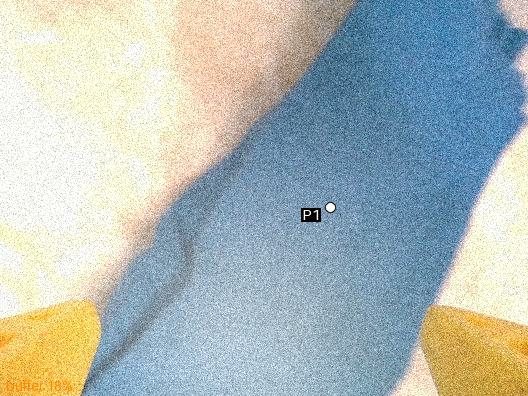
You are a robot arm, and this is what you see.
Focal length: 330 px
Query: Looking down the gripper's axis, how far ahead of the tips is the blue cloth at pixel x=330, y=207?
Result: 5.8in
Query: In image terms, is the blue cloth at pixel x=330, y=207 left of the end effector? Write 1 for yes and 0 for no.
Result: 0
